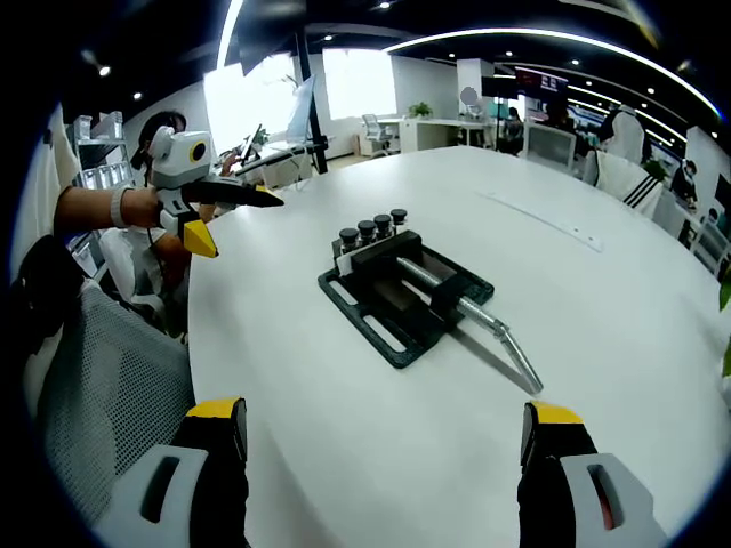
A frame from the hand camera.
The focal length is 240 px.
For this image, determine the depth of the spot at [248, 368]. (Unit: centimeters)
About 19.0 centimeters.
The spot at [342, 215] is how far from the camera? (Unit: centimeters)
It's roughly 40.6 centimeters from the lens.
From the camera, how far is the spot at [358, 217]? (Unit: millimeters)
Close to 392 millimeters.
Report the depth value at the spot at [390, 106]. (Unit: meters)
I'd estimate 3.856 meters.
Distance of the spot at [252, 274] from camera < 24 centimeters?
no
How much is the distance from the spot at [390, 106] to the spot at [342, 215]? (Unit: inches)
Close to 194.6 inches.
